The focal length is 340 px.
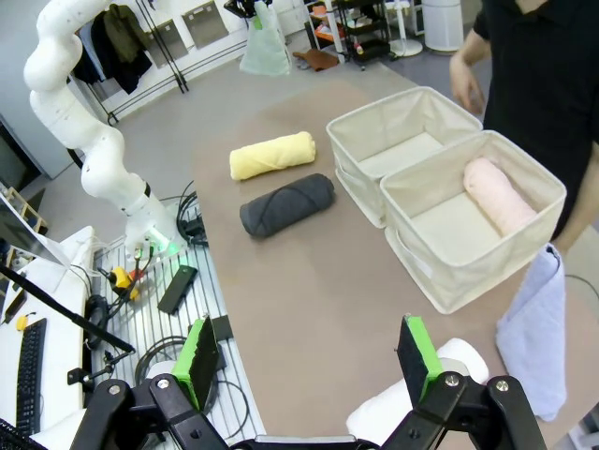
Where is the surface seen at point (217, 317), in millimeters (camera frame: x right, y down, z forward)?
(-210, 211, 823)

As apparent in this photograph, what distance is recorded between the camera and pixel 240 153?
2.829ft

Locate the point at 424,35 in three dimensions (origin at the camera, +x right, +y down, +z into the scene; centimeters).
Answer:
(132.0, -211.3, 305.2)

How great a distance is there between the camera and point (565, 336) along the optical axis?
437 millimetres

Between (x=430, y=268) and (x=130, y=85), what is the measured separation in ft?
13.393

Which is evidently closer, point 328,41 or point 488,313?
point 488,313

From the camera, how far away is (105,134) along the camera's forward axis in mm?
768

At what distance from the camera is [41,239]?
806mm

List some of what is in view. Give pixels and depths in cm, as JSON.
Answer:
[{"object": "white roll", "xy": [384, 410], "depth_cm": 40.7}]

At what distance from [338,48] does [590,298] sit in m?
2.953

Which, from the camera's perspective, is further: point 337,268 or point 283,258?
point 283,258

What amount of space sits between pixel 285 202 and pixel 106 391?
63.5 cm

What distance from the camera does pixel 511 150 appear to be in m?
0.548

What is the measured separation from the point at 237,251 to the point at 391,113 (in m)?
0.478

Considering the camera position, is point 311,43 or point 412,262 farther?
point 311,43

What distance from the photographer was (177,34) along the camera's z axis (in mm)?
3381

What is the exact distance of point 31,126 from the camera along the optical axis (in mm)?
3073

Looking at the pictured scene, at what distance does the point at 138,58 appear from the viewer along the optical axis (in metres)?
3.323
